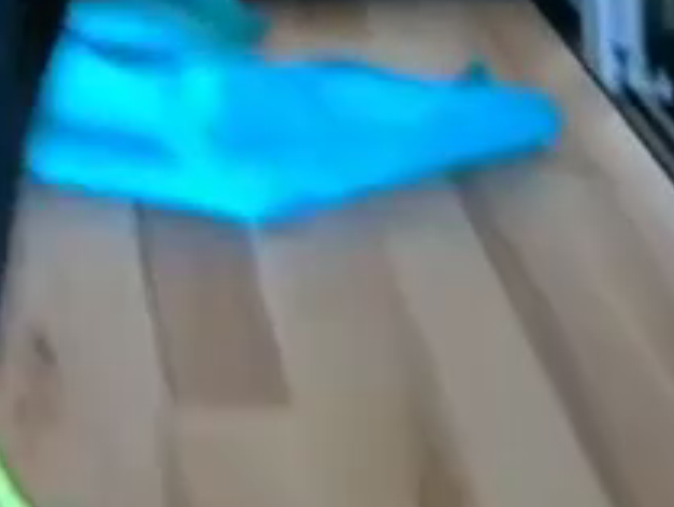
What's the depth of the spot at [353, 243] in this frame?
Around 40.7 cm
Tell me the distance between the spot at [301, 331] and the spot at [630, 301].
Around 12.3 cm
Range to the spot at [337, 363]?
Around 35.1 cm
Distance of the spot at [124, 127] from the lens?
Around 42.1 cm
